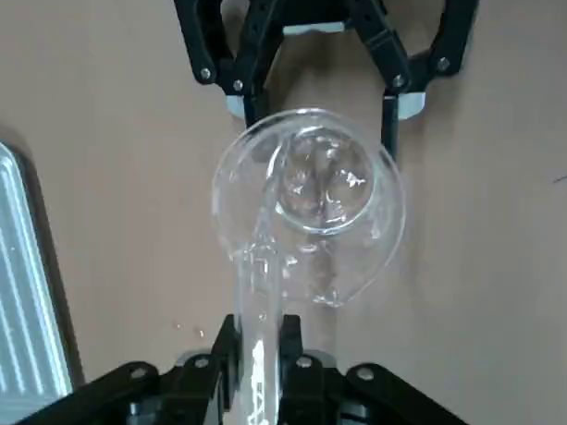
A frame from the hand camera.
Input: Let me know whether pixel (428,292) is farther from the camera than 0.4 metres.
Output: No.
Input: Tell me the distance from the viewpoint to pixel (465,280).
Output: Roughly 0.234 metres.
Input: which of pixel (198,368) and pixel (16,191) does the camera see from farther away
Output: Pixel (16,191).
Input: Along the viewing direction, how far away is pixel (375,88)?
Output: Roughly 0.216 metres.
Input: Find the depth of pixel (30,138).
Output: Roughly 0.266 metres.
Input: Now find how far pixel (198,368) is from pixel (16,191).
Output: Roughly 0.255 metres.
